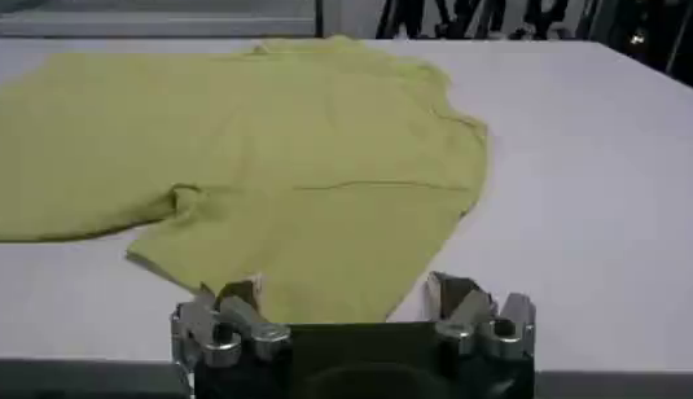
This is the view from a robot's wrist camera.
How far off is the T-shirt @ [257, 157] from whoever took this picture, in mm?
Around 352 mm
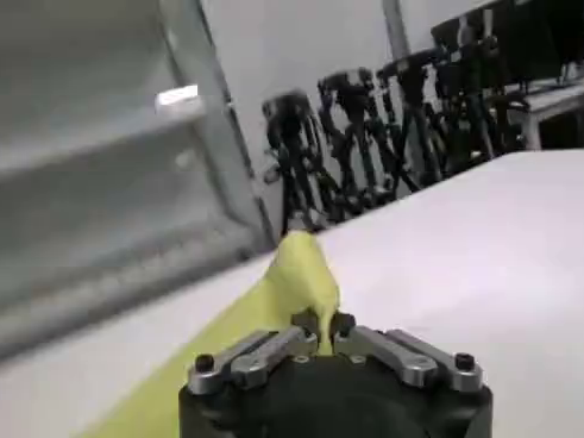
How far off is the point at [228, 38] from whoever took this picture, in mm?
Around 1574 mm
